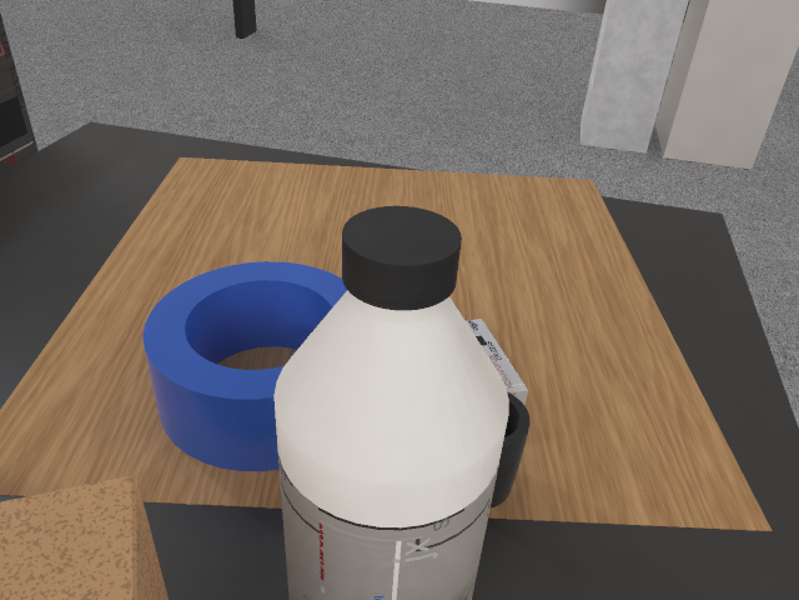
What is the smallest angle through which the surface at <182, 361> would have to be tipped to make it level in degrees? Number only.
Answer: 0
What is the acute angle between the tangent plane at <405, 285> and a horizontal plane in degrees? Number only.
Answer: 90
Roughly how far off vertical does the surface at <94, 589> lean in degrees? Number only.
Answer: 90
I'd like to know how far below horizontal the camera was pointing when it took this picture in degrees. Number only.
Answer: 35
